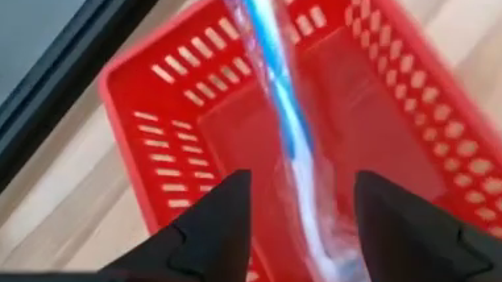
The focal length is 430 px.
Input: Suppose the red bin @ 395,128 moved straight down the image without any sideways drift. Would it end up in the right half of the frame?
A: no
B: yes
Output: B: yes
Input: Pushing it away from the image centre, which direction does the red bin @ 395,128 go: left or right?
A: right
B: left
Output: A: right
